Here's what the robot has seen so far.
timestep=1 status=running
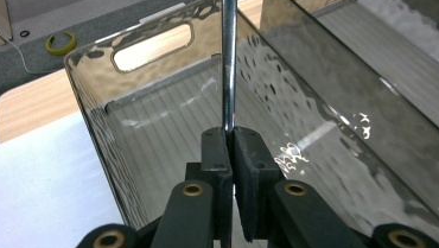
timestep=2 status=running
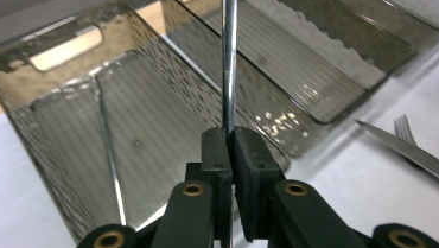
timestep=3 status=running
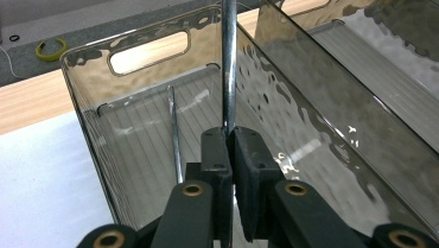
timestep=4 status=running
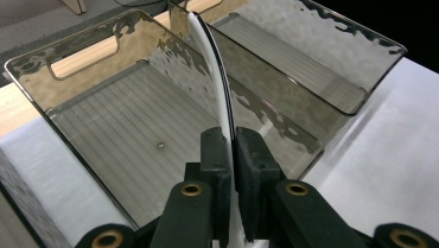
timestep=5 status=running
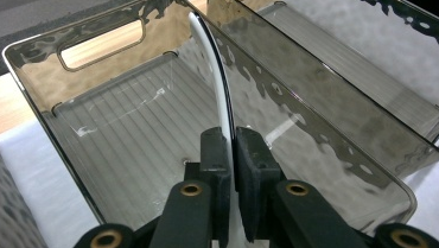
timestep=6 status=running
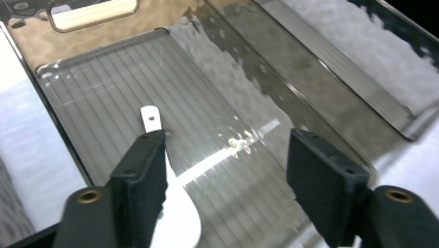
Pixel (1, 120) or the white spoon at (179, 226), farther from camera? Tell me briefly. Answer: I think pixel (1, 120).
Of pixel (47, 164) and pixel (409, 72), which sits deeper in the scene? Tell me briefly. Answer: Pixel (409, 72).
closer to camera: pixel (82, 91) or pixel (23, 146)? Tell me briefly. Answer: Pixel (23, 146) sits closer.
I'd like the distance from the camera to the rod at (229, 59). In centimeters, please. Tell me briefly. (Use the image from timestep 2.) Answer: The rod at (229, 59) sits about 9.1 cm away.
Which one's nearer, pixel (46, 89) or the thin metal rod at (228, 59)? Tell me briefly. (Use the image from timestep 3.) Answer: The thin metal rod at (228, 59) is the nearer one.
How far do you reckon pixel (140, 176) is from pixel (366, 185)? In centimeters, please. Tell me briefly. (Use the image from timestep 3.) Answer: They're about 17.9 cm apart.
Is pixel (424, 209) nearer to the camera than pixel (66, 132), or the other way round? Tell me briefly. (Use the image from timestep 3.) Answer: It looks like pixel (424, 209) is nearer.
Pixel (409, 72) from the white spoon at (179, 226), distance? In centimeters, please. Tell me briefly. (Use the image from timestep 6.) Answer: It comes to 30.7 cm.
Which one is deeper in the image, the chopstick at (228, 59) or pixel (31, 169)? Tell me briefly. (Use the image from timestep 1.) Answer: The more distant is pixel (31, 169).
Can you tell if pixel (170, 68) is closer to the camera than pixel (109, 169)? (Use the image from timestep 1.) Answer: No
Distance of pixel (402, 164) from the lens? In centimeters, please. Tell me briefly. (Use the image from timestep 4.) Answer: Its depth is about 30.9 cm.
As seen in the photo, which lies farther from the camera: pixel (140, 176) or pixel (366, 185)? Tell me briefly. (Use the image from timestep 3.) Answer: Pixel (140, 176) is further.
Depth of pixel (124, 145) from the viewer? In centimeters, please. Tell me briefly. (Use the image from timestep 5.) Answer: Approximately 23.4 cm.
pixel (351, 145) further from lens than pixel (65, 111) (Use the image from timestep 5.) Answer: No
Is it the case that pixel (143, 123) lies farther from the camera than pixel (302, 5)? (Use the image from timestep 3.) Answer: No
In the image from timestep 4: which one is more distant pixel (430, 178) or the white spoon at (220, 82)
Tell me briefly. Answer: Pixel (430, 178) is further away.
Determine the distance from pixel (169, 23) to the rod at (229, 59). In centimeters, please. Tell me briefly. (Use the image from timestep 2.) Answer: About 28.4 cm.
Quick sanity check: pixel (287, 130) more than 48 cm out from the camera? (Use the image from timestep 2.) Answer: No
